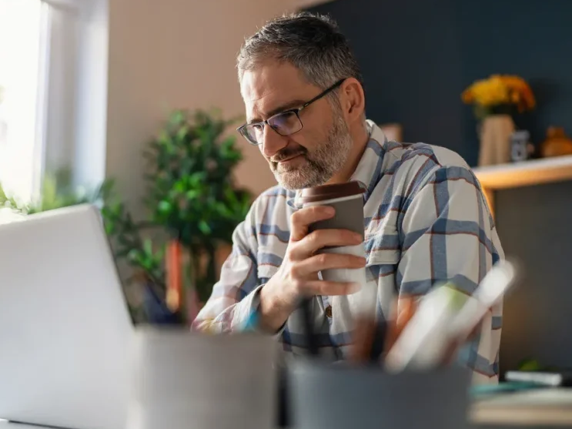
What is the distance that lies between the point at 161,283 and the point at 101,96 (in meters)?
2.50

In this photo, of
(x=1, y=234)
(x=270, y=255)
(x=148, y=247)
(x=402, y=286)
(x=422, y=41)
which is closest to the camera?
(x=1, y=234)

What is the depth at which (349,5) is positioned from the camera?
12.1 ft

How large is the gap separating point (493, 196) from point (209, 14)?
1615 millimetres

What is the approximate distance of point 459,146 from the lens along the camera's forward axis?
3.15 metres

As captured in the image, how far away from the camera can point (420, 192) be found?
128 cm

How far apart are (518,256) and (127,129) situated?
175 centimetres

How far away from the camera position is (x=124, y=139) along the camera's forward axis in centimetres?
283

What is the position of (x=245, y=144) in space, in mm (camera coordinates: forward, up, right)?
(3432, 357, -208)

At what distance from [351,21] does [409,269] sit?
2.71 meters

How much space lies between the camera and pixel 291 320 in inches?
50.5

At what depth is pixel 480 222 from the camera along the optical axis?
125 cm

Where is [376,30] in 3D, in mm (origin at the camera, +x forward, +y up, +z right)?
(3562, 964, 476)

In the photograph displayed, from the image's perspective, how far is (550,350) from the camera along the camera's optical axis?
9.20ft

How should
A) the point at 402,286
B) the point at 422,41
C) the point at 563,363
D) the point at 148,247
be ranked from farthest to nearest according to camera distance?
1. the point at 422,41
2. the point at 563,363
3. the point at 148,247
4. the point at 402,286

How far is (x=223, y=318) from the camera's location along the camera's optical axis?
1.33m

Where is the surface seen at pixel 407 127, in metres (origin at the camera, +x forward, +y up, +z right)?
(3.35, 0.43, 0.60)

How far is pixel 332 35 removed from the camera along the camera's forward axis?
157 cm

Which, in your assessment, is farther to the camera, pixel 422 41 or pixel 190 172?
pixel 422 41

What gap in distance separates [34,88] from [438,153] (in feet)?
6.48

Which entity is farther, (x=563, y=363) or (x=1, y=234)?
(x=563, y=363)

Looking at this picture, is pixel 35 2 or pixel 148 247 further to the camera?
pixel 35 2

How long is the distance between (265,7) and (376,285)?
107 inches
